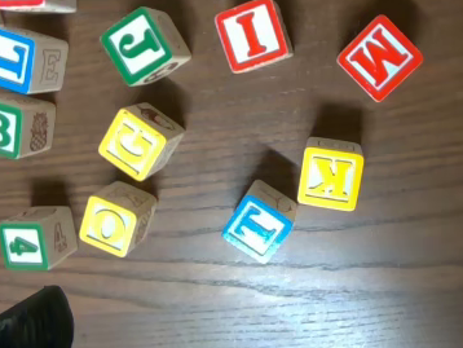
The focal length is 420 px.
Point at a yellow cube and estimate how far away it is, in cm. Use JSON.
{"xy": [144, 135], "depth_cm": 22.3}
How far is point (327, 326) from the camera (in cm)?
26.6
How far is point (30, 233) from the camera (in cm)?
24.7
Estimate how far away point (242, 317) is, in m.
0.27
